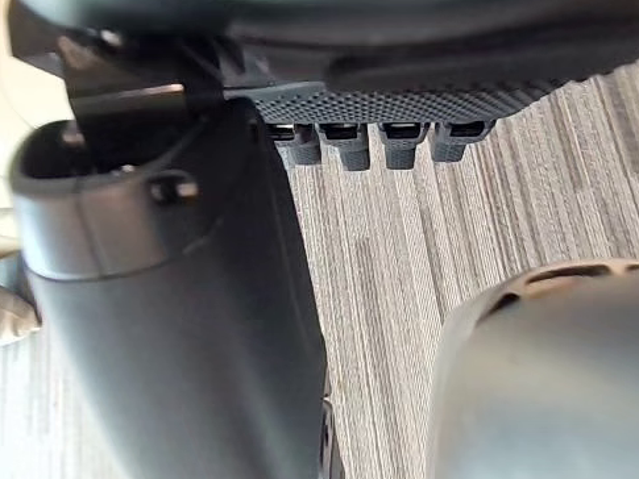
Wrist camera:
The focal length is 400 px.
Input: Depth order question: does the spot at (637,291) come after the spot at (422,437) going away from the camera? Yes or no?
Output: no
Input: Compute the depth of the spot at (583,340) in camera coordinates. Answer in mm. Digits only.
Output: 59
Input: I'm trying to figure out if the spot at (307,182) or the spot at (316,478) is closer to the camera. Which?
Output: spot at (316,478)
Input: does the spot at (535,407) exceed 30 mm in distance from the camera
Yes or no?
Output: yes
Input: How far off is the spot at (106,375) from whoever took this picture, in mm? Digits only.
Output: 50
